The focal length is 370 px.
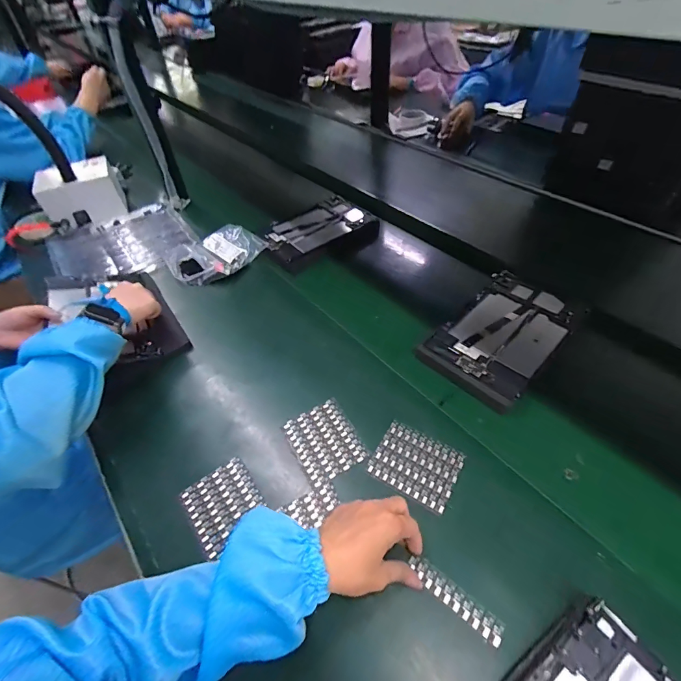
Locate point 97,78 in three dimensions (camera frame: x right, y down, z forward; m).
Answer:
(-0.945, -1.016, 1.449)

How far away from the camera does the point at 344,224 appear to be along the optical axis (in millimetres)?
818

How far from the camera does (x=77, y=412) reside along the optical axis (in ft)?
1.505

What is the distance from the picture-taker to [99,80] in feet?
4.767

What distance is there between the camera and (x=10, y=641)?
0.918 feet

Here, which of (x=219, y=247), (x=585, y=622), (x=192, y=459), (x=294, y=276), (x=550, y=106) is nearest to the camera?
(x=585, y=622)

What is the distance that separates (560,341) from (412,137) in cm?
88.7

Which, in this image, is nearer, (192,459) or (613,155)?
(192,459)

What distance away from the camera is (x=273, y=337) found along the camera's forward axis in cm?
62.7

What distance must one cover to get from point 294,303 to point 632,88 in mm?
746

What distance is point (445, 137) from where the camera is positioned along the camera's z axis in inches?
43.83

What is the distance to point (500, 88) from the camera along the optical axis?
3.997ft

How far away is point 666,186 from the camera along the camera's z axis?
0.727 metres

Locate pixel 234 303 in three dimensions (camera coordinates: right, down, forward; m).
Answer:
(-0.197, -0.070, 0.697)

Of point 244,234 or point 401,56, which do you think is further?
point 401,56

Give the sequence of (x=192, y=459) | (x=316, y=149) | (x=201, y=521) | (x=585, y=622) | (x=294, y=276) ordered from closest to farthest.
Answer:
(x=585, y=622), (x=201, y=521), (x=192, y=459), (x=294, y=276), (x=316, y=149)

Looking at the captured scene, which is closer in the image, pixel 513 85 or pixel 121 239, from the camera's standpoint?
pixel 121 239

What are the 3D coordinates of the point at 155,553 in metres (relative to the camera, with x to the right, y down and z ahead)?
(-0.206, 0.237, 0.416)

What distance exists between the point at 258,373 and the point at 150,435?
17.5cm

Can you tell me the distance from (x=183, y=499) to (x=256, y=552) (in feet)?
0.571

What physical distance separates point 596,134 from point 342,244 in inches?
22.46

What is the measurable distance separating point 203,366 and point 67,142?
1309mm

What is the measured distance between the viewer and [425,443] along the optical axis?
1.570 ft
